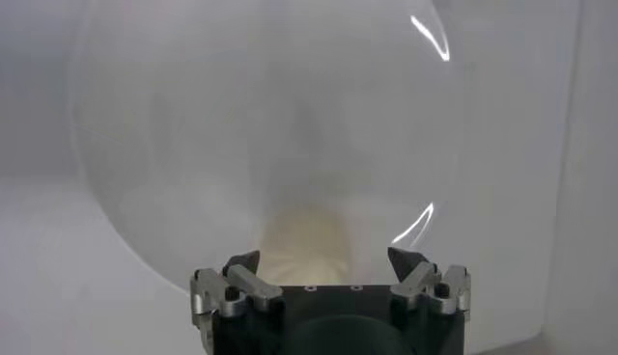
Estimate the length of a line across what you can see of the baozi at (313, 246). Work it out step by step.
Real size: about 8.5 cm
Endpoints: (260, 246), (350, 246)
Size in the image = 350 - 260 = 90 px
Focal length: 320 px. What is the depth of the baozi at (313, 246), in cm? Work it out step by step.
Distance = focal length * real size / size in the image = 320 * 8.5 / 90 = 30.2 cm
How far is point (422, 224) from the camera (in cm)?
32.5
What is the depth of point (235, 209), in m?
0.264
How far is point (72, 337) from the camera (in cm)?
24.2
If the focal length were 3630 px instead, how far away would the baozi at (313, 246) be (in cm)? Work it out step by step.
Distance = focal length * real size / size in the image = 3630 * 8.5 / 90 = 342.8 cm
